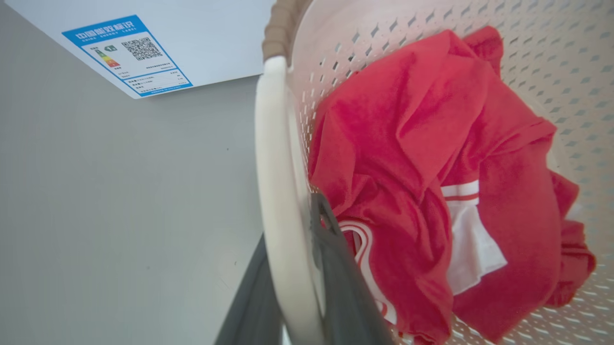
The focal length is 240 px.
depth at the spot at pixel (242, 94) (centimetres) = 23.1
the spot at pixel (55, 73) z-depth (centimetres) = 23.0
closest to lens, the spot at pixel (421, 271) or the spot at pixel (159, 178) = spot at pixel (421, 271)
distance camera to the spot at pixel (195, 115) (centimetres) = 23.0
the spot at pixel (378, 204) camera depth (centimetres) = 13.8
